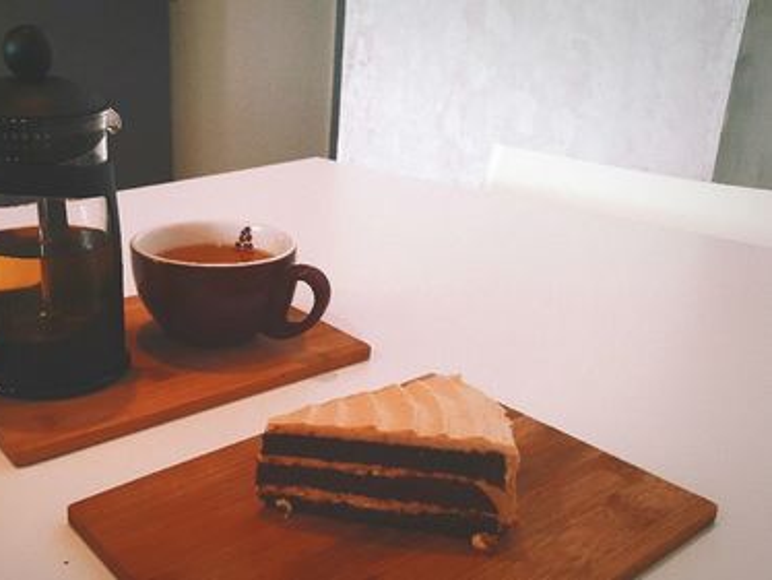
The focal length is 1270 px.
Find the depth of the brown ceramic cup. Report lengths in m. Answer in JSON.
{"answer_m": 0.690}
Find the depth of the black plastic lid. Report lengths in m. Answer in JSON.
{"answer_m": 0.625}
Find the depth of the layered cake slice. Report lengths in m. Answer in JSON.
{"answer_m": 0.580}
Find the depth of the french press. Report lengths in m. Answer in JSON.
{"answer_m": 0.683}
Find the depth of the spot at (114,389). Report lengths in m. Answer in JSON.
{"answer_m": 0.685}
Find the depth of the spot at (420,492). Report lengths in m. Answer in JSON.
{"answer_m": 0.572}
